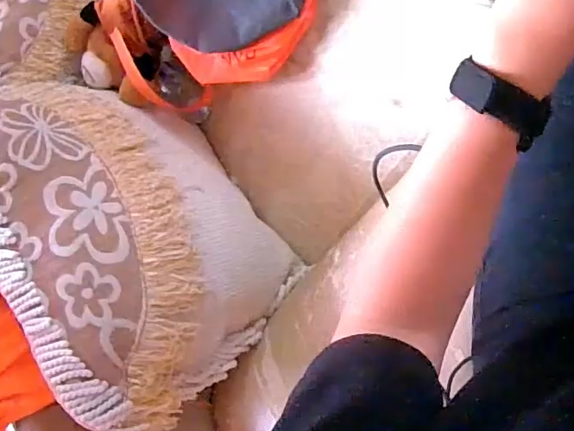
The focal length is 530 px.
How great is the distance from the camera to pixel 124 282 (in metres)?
0.711

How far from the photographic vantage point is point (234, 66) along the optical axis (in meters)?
0.866

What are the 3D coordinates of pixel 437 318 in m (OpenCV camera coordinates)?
(0.092, 0.066, 0.323)

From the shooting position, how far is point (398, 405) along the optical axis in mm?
295

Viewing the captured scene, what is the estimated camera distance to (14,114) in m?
0.823

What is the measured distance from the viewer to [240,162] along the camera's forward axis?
98.7cm

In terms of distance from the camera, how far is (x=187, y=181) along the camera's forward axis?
840 mm

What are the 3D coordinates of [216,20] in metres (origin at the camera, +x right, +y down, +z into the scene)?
(-0.129, -0.303, 0.821)

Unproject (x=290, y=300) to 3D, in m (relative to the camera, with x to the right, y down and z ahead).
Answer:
(0.001, 0.132, 0.836)

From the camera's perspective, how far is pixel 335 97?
2.754 feet

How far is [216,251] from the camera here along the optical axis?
2.593 feet

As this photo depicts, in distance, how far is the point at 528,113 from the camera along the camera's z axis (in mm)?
275
